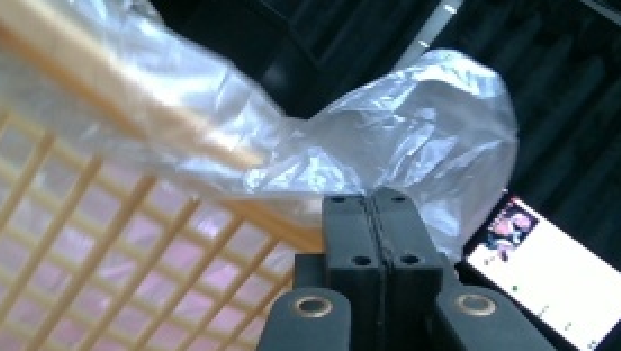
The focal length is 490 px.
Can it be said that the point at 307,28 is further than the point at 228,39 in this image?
Yes

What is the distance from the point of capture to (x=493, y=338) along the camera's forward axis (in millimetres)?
63

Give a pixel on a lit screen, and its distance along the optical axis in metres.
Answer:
[552,268], 1.970 metres

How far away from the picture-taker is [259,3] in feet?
5.544

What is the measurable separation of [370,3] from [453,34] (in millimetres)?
432

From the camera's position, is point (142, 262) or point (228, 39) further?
point (228, 39)

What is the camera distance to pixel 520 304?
197.6 cm

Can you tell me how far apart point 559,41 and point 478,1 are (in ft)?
1.330

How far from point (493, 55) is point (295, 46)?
3.190 feet

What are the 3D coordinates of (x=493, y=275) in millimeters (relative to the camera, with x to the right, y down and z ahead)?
(766, 418, 2001)

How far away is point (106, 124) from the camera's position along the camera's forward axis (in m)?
0.144

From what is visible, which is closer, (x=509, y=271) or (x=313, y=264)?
(x=313, y=264)

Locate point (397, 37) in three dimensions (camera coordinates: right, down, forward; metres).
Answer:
(0.414, -0.658, 2.346)

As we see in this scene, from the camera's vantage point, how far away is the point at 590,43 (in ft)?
7.038

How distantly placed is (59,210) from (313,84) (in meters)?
2.259

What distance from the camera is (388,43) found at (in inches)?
92.55

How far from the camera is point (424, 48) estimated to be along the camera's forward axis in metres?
2.281

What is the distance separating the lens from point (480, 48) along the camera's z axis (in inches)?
87.72
